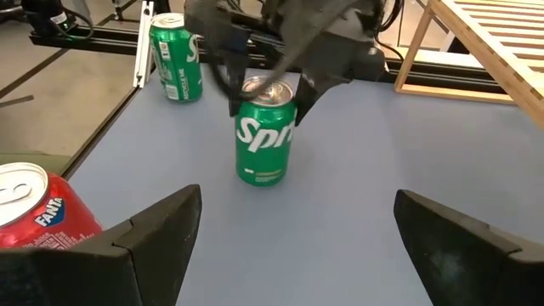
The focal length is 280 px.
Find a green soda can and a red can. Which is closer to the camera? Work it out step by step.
Green soda can: at (265, 117), depth ≈ 27.4 cm
Red can: at (48, 220), depth ≈ 17.7 cm
Compare the depths: 17.7 < 27.4
Closer: red can
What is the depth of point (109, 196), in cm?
32.0
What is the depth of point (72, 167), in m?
0.346
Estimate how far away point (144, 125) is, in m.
0.411
